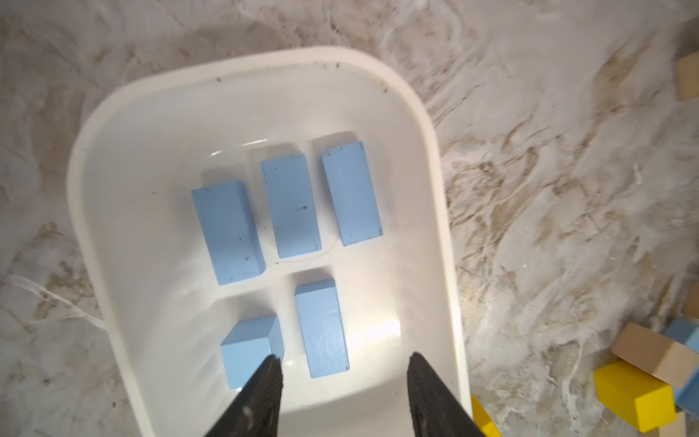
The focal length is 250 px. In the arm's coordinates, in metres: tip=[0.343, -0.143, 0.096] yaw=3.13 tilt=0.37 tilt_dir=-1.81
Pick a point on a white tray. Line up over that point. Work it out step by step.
White tray: at (185, 131)
Where the gripper would land: (336, 291)
Offset right in the picture ~ -0.080 m
Offset up in the picture ~ 0.094 m
Picture right, in the arm's axes = (cos(yaw), sin(yaw)) = (cos(3.13), sin(3.13)) = (-1.000, 0.012)
Picture up, in the arm's axes = (-sin(yaw), cos(yaw)) = (-0.012, -1.000)
Move = offset right * picture right + offset up * picture up = -0.080 * (-1.000, 0.012) + 0.094 * (-0.012, -1.000) = (0.079, -0.095) m
New position = tip + move = (0.343, -0.143) + (0.079, -0.095) = (0.422, -0.238) m
Length of the move = sqrt(0.079**2 + (-0.095)**2) = 0.124 m
Already lined up (within 0.02 m)? 0.124 >= 0.02, so no
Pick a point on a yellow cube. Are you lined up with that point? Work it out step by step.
Yellow cube: at (632, 392)
Where the gripper would land: (336, 291)
Offset right in the picture ~ 0.228 m
Offset up in the picture ~ -0.080 m
Picture right, in the arm's axes = (cos(yaw), sin(yaw)) = (cos(3.13), sin(3.13)) = (-1.000, 0.012)
Picture up, in the arm's axes = (-sin(yaw), cos(yaw)) = (-0.012, -1.000)
Move = offset right * picture right + offset up * picture up = 0.228 * (-1.000, 0.012) + (-0.080) * (-0.012, -1.000) = (-0.227, 0.083) m
New position = tip + move = (0.343, -0.143) + (-0.227, 0.083) = (0.116, -0.060) m
Length of the move = sqrt((-0.227)**2 + 0.083**2) = 0.242 m
Lined up (within 0.02 m)? 0.242 >= 0.02, so no
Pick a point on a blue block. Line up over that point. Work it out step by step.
Blue block: at (346, 166)
Where the gripper would land: (336, 291)
Offset right in the picture ~ 0.007 m
Offset up in the picture ~ 0.079 m
Picture right, in the arm's axes = (cos(yaw), sin(yaw)) = (cos(3.13), sin(3.13)) = (-1.000, 0.012)
Picture up, in the arm's axes = (-sin(yaw), cos(yaw)) = (-0.012, -1.000)
Move = offset right * picture right + offset up * picture up = 0.007 * (-1.000, 0.012) + 0.079 * (-0.012, -1.000) = (-0.008, -0.079) m
New position = tip + move = (0.343, -0.143) + (-0.008, -0.079) = (0.335, -0.222) m
Length of the move = sqrt((-0.008)**2 + (-0.079)**2) = 0.079 m
Already lined up (within 0.02 m)? 0.079 >= 0.02, so no
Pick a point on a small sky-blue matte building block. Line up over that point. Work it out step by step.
Small sky-blue matte building block: at (285, 172)
Where the gripper would land: (336, 291)
Offset right in the picture ~ -0.032 m
Offset up in the picture ~ 0.076 m
Picture right, in the arm's axes = (cos(yaw), sin(yaw)) = (cos(3.13), sin(3.13)) = (-1.000, 0.012)
Picture up, in the arm's axes = (-sin(yaw), cos(yaw)) = (-0.012, -1.000)
Move = offset right * picture right + offset up * picture up = -0.032 * (-1.000, 0.012) + 0.076 * (-0.012, -1.000) = (0.031, -0.076) m
New position = tip + move = (0.343, -0.143) + (0.031, -0.076) = (0.374, -0.219) m
Length of the move = sqrt(0.031**2 + (-0.076)**2) = 0.082 m
Already lined up (within 0.02 m)? 0.082 >= 0.02, so no
